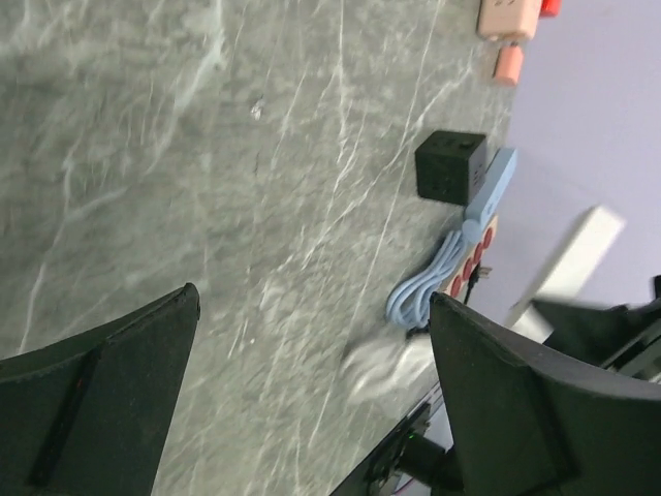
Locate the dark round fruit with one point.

I can't find the dark round fruit in this picture.

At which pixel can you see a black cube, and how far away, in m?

[449, 166], 0.419 metres

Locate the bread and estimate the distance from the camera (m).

I'd need a view that shows the bread, and this one doesn't.

